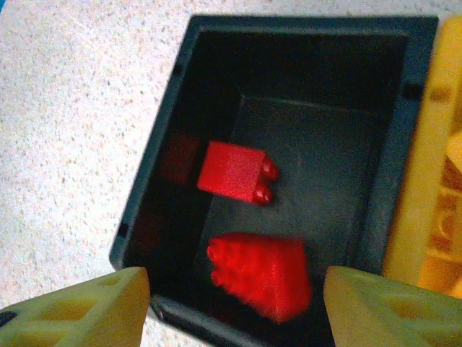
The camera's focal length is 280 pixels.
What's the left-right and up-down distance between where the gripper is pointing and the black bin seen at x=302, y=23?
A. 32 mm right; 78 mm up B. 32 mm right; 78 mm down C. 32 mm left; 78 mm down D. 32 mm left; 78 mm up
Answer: A
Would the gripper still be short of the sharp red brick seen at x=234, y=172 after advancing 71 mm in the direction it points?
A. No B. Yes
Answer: B
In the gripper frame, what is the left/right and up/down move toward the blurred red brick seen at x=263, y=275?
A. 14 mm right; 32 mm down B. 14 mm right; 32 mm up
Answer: A
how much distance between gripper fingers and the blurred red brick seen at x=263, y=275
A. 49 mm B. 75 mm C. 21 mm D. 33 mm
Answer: A
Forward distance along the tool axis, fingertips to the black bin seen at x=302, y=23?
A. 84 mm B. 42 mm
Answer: A
